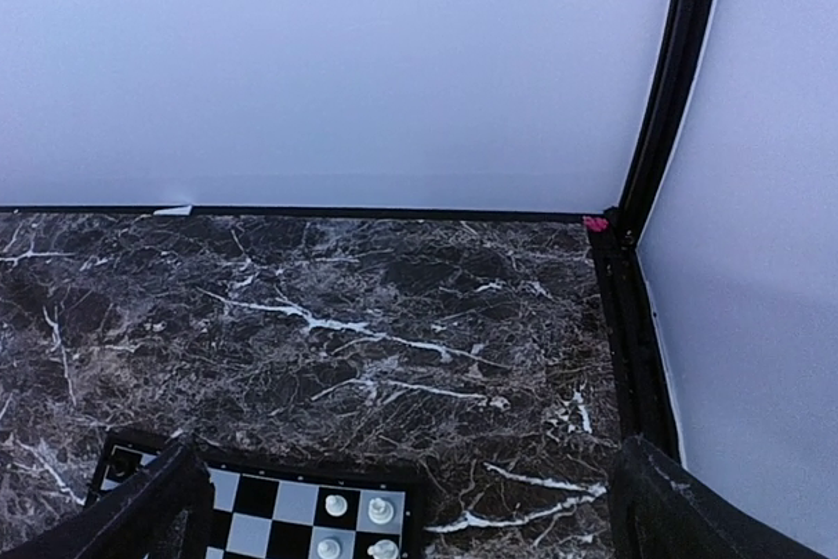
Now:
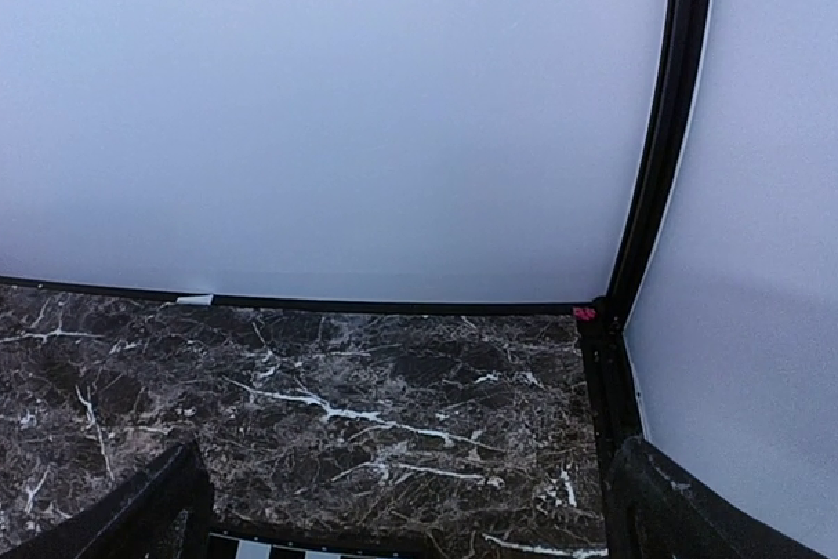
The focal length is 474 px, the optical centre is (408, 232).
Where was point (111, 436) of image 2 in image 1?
[75, 357]
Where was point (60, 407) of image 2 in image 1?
[26, 331]
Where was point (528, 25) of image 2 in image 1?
out of view
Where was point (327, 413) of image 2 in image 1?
[309, 324]
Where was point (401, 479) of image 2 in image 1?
[390, 398]
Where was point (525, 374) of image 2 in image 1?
[532, 284]
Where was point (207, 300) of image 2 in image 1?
[185, 211]
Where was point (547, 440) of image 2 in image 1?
[557, 357]
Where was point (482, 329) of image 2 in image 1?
[484, 234]
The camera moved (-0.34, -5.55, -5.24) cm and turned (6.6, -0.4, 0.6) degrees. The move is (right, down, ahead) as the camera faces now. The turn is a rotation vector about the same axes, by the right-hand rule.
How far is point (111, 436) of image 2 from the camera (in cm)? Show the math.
Match in image 1: (75, 357)
Lens distortion: too large to triangulate
Depth ≈ 45.0 cm
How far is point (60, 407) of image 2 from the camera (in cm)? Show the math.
Match in image 1: (26, 331)
Lens distortion: too large to triangulate
Depth ≈ 47.7 cm
